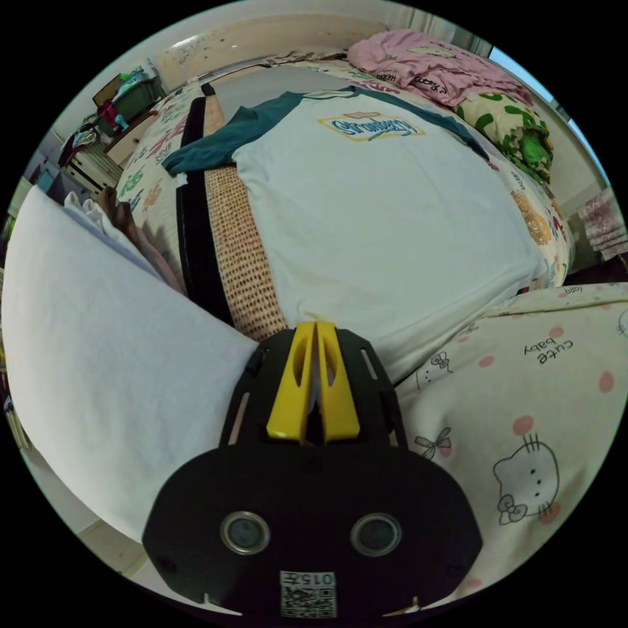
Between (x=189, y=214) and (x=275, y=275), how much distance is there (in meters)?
0.254

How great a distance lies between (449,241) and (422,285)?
0.120 meters

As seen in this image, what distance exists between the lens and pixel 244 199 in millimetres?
290

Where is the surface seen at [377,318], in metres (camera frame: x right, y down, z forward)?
(0.086, -0.002, 0.249)

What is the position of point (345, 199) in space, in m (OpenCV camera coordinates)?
(0.049, -0.202, 0.268)

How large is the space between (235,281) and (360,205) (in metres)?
0.241

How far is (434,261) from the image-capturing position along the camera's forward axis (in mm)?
260

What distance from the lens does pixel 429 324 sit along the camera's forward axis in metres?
0.248

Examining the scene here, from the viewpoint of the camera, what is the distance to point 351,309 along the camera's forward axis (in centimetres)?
25.0

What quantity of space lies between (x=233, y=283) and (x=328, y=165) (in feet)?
0.930

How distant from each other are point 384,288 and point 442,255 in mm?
137

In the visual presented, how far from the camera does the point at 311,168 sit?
27.3cm

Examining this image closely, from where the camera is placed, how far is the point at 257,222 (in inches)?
10.49

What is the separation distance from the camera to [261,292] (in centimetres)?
26.8

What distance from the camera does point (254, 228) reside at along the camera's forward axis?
285 millimetres

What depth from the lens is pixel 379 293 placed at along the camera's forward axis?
0.252 metres

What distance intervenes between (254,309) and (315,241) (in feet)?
0.447

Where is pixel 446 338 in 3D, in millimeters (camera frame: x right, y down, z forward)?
(205, 29, 246)
